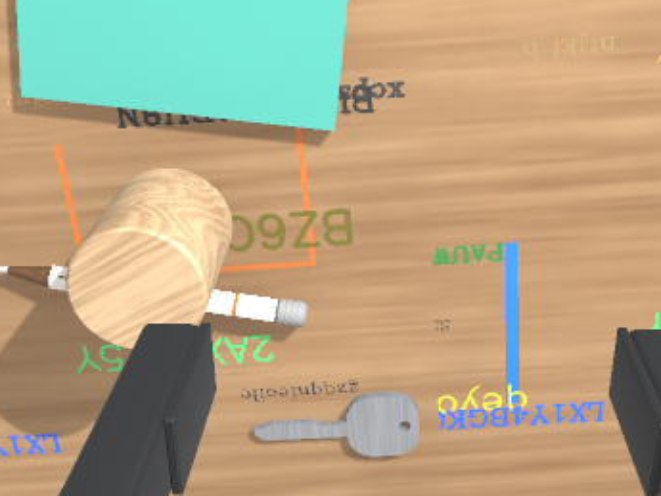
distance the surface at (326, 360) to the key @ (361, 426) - 0.028 m
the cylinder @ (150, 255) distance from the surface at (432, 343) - 0.106 m
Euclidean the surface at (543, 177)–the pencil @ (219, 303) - 0.110 m
